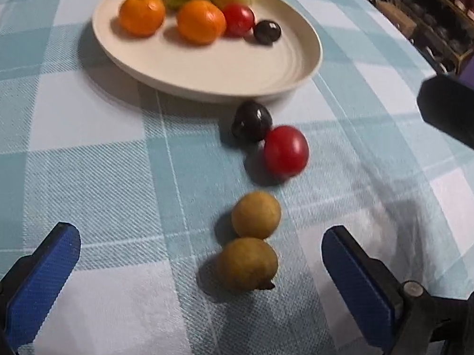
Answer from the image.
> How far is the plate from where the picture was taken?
Roughly 22.5 cm
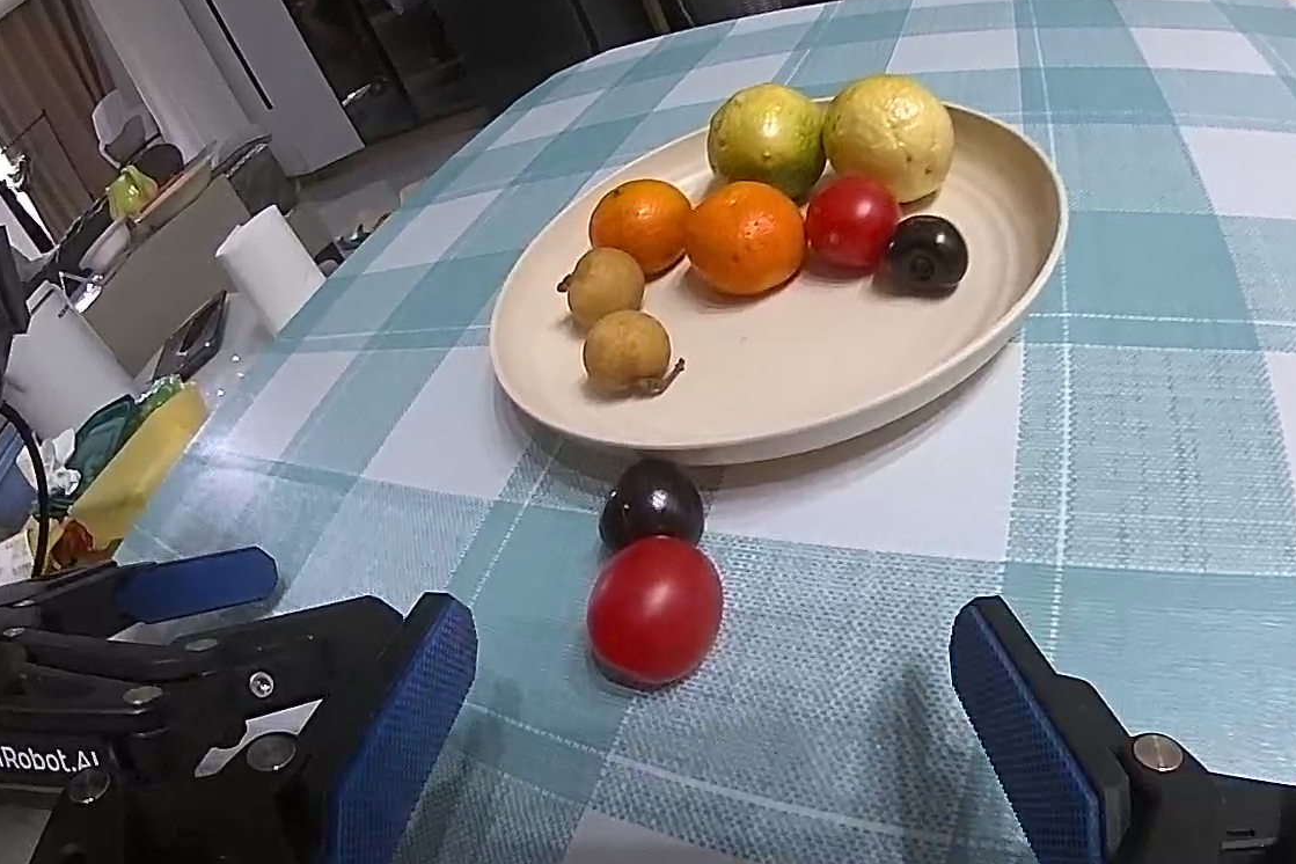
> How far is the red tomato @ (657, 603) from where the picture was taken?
Roughly 14.2 cm
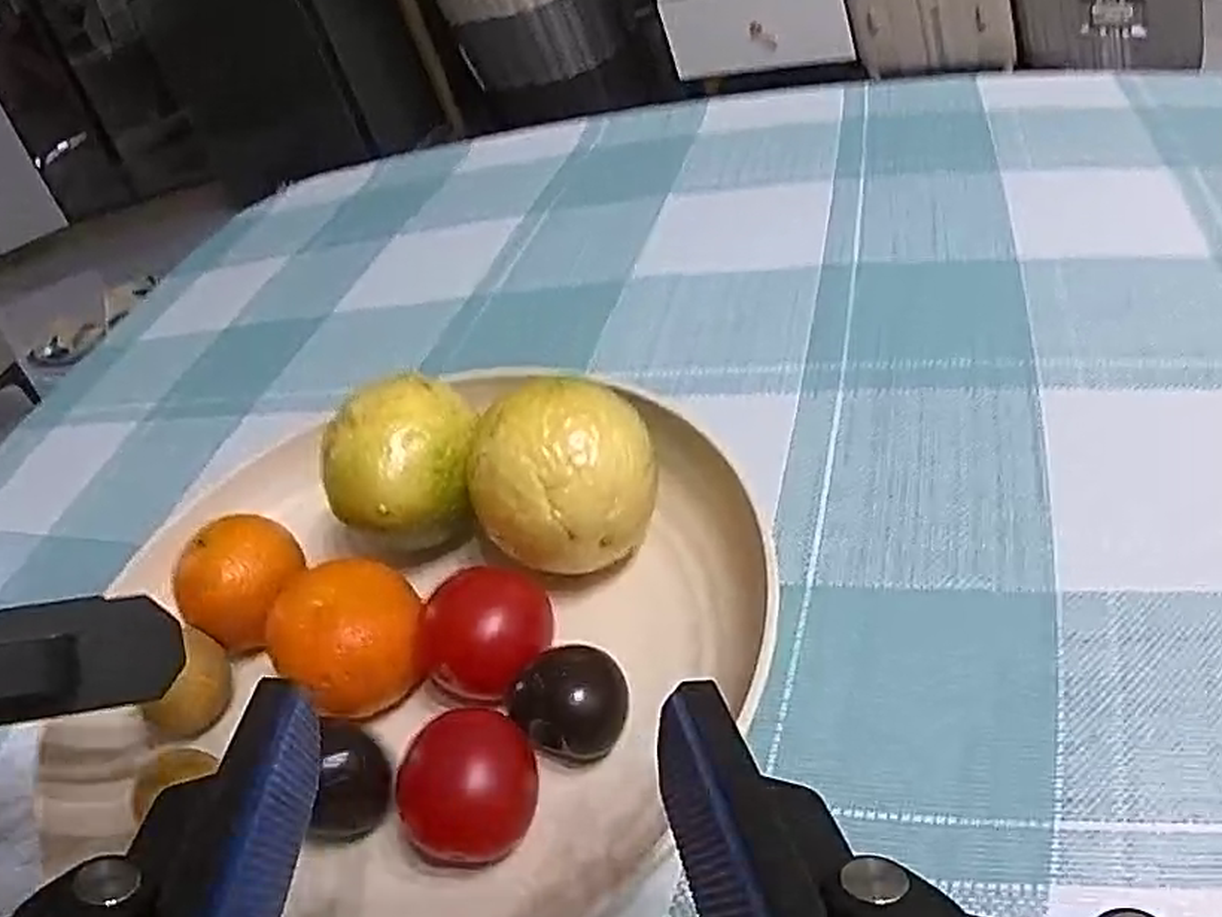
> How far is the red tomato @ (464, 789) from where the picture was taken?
Roughly 17.2 cm
